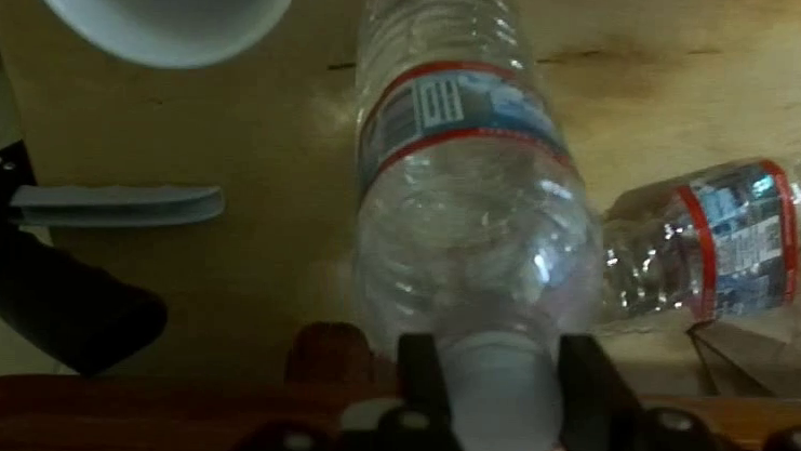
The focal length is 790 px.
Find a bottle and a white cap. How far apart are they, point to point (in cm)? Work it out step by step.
Bottle: pixel (476, 244), depth ≈ 17.9 cm
White cap: pixel (499, 366), depth ≈ 15.9 cm
Gap across the image ≈ 2.6 cm
Depth gap = 17.9 − 15.9 = 2.0 cm
Distance = √(gap across the image² + depth gap²) = √(2.6² + 2.0²) = 3.3 cm
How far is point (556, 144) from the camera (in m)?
0.198
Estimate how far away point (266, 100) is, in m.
0.349
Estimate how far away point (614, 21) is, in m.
0.324
